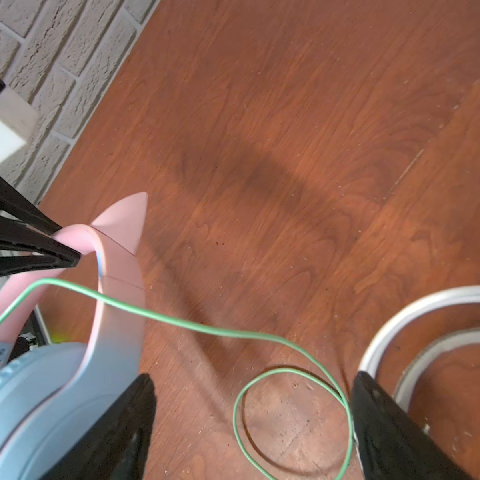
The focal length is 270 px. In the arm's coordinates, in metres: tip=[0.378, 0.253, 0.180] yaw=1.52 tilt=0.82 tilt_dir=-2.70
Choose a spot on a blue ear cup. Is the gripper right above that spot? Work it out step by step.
Blue ear cup: pixel (31, 379)
Where the gripper would land: (333, 334)
Gap right in the picture ≈ -0.097 m
Gap up in the picture ≈ -0.004 m
Picture right, in the arm's axes = (cos(yaw), sin(yaw)) = (cos(1.52), sin(1.52)) = (0.051, 0.999)
Picture up, in the arm's axes = (-sin(yaw), cos(yaw)) = (-0.999, 0.051)
Move = gap right × picture right + gap up × picture up = -0.097 × (0.051, 0.999) + (-0.004) × (-0.999, 0.051) = (-0.001, -0.097) m
Goal = tip + move = (0.378, 0.253) + (-0.001, -0.097) = (0.377, 0.156) m
Length of the move = √((-0.001)² + (-0.097)²) = 0.097 m
Lined up (within 0.02 m)? 0.097 ≥ 0.02, so no
